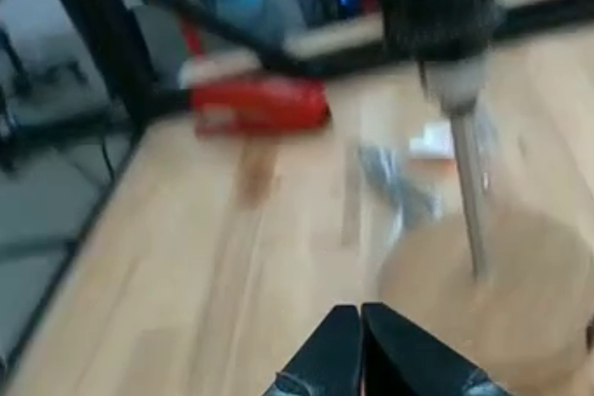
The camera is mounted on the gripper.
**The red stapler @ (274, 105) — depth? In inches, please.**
Roughly 24.9 inches from the viewpoint.

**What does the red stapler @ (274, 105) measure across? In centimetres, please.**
About 6.3 centimetres.

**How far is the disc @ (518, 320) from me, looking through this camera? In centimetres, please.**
The depth is 33.1 centimetres.

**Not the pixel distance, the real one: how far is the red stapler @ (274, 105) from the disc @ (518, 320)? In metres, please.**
Straight line: 0.395 metres.

